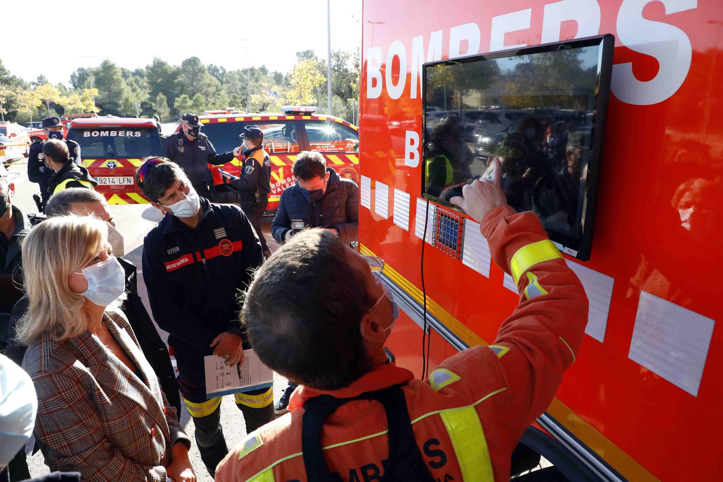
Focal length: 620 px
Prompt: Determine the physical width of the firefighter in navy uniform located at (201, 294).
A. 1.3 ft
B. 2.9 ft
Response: A

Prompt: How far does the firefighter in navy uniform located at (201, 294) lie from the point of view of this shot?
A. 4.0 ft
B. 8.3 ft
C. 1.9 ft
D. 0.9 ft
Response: B

